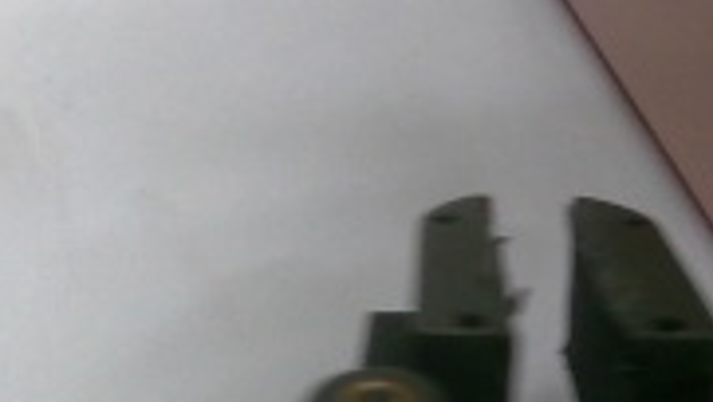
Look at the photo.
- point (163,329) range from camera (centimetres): 14
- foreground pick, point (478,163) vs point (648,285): point (648,285)
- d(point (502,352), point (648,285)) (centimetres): 2
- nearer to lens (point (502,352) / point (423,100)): point (502,352)
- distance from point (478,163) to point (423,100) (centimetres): 2
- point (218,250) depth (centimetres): 14
